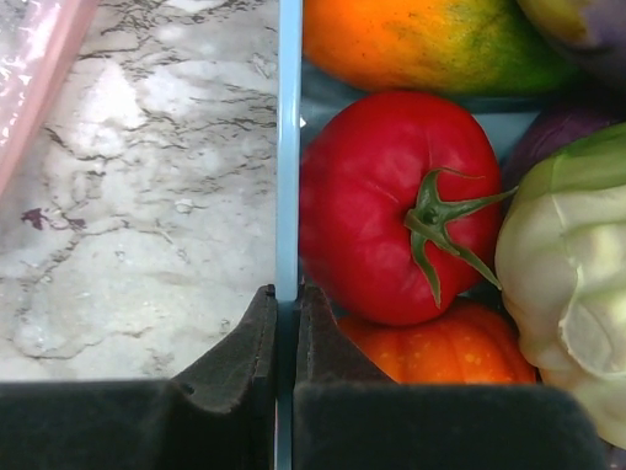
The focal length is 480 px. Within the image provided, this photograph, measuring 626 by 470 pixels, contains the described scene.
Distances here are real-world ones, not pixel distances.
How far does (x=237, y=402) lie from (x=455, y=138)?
116 millimetres

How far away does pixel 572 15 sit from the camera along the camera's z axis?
4.71 inches

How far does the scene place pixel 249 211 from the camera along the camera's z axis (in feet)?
0.702

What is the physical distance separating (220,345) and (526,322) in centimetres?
9.1

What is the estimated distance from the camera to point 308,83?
7.68 inches

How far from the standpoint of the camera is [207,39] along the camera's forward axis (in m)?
0.200

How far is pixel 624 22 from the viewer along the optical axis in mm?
115

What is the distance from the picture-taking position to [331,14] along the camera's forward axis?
150 mm

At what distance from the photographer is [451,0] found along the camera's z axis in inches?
5.57

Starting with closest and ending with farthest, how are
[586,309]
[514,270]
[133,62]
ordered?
[586,309] < [514,270] < [133,62]

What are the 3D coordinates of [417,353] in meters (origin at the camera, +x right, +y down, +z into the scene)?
(0.034, 0.038, 0.155)

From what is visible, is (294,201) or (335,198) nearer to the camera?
(294,201)

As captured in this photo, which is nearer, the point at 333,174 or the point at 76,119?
the point at 333,174

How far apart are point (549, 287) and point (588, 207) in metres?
0.023

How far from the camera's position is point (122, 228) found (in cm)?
20.7

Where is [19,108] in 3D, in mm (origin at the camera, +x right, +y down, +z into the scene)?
(-118, -51, 193)

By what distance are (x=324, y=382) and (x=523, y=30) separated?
126 mm

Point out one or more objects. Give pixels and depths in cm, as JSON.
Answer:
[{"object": "blue basket", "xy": [289, 123], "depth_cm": 12.3}]
